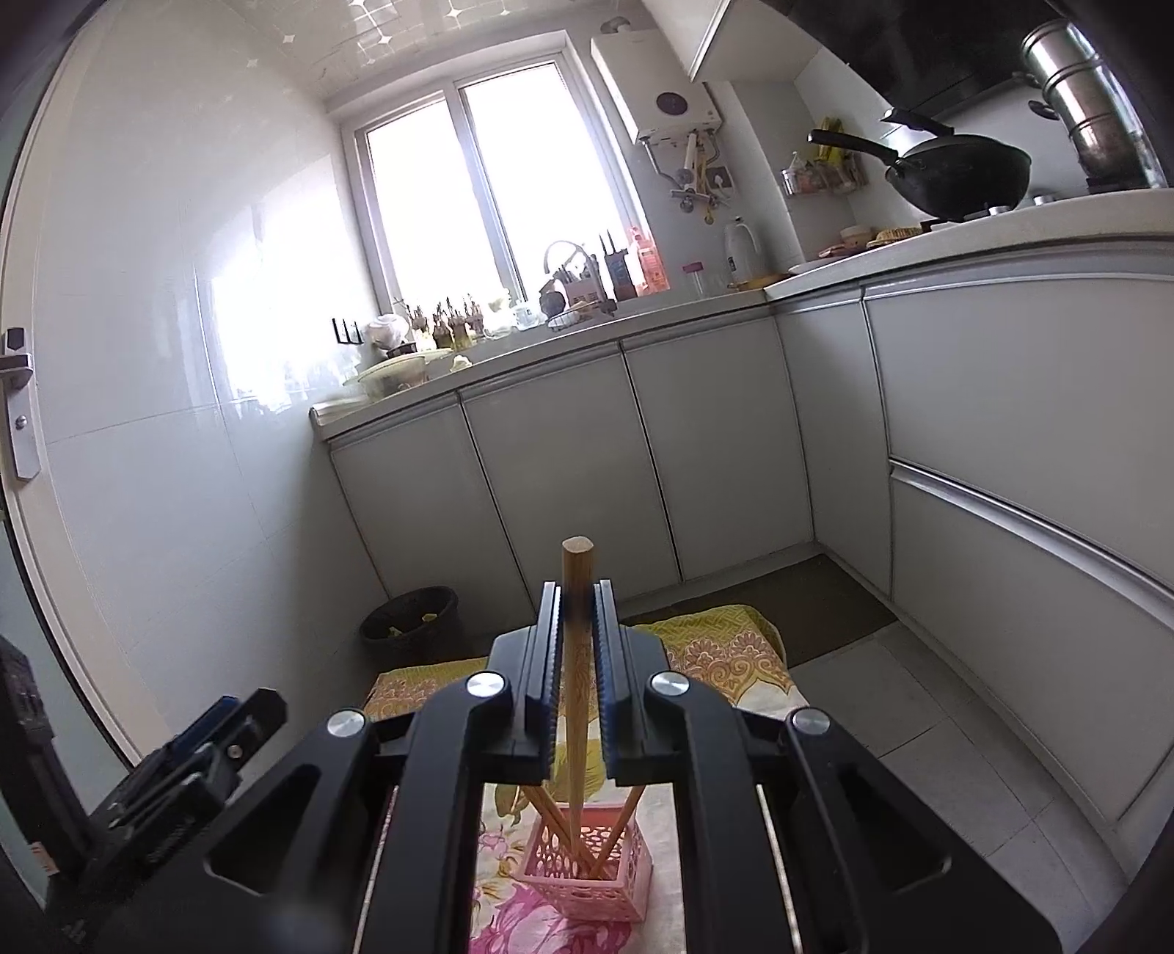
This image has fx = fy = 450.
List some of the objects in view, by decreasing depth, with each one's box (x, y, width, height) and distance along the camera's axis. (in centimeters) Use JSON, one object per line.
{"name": "red plastic bottle", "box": [627, 227, 43, 68], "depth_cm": 148.1}
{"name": "dark floor mat", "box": [623, 555, 271, 112], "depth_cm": 99.1}
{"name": "black trash bin", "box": [360, 586, 107, 85], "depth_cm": 87.3}

